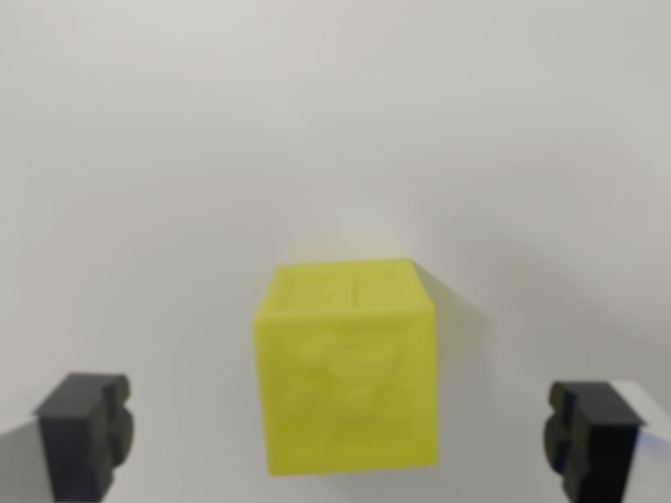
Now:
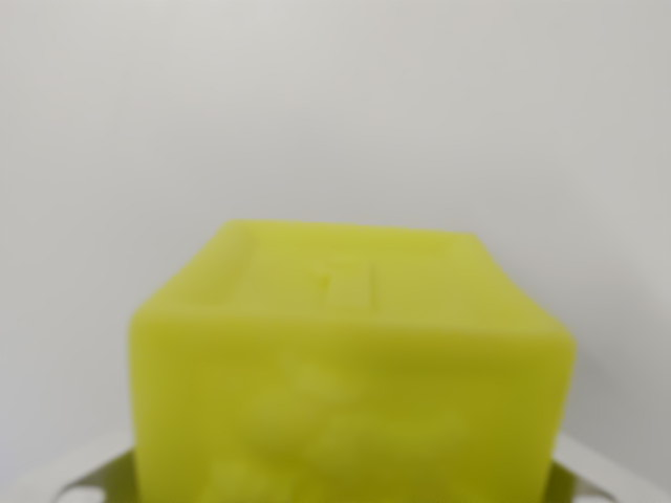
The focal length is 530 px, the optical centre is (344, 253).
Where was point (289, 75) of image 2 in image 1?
[256, 173]
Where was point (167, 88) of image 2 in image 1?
[82, 212]
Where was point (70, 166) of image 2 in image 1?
out of view
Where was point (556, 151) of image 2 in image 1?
[657, 233]
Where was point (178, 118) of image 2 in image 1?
[105, 251]
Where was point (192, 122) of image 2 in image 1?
[125, 253]
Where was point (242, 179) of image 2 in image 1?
[207, 321]
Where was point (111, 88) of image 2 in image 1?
[4, 221]
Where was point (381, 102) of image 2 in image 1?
[392, 194]
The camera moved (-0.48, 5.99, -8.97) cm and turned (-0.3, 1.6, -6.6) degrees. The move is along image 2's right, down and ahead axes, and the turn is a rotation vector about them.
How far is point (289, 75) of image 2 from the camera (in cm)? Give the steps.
In image 1: (256, 173)
Lens distortion: small
With the camera's turn undone = (256, 173) rotated by (0.3, -1.6, 6.6) degrees = (251, 159)
Disparity in y = 159 - 75 = 84 px
Pixels from centre = 159 - 253 = -94 px
Depth = (focal length * move down - pixels from centre * move ahead) / disparity = (530 * 5.99 - (-94) * (-8.97)) / 84 = (3174.7 - 843.18) / 84 = 2331.52 / 84 = 27.8 cm
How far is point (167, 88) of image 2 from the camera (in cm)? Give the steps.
In image 1: (82, 212)
Lens distortion: small
With the camera's turn undone = (82, 212) rotated by (0.3, -1.6, 6.6) degrees = (70, 177)
Disparity in x = 70 - 167 = -97 px
Pixels from centre = 70 - 344 = -274 px
Depth = (focal length * move right - pixels from centre * move ahead) / disparity = (530 * (-0.48) - (-274) * (-8.97)) / (-97) = (-254.4 - 2457.78) / (-97) = -2712.18 / (-97) = 28.0 cm
